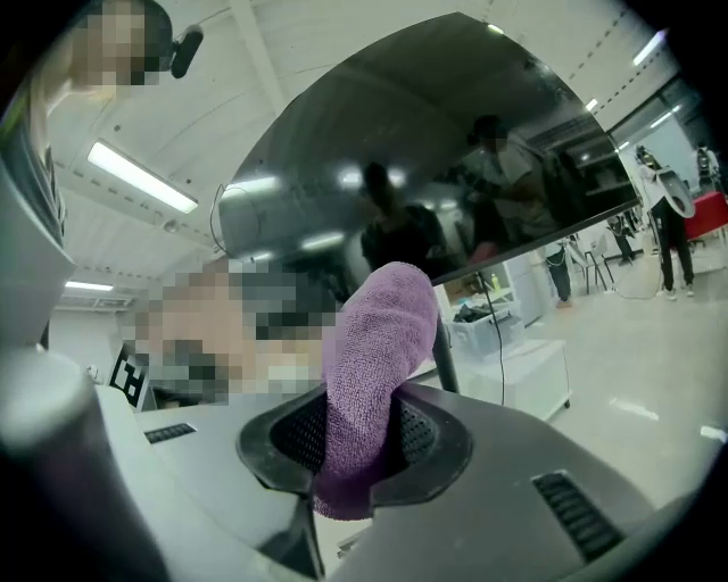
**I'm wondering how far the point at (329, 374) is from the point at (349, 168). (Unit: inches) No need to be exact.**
Looks like 16 inches.

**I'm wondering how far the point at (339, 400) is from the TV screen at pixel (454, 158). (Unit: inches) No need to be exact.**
Looks like 15 inches.

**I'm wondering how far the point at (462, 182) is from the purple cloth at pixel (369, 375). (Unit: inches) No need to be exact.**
Looks like 13 inches.

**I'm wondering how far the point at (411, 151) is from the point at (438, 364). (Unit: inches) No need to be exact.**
Looks like 20 inches.

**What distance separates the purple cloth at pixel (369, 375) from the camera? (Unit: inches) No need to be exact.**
It's 3 inches away.

